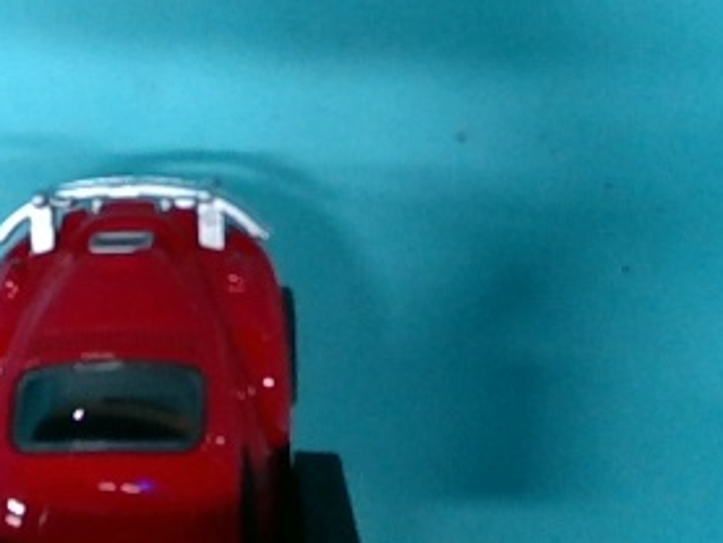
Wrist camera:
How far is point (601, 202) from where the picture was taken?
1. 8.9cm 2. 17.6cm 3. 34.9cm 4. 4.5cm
2
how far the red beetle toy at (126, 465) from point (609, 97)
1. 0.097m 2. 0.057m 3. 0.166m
1
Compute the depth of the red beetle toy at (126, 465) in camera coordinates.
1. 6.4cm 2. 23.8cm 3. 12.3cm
3
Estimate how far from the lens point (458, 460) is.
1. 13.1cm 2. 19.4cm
2
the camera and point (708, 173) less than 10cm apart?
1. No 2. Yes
1
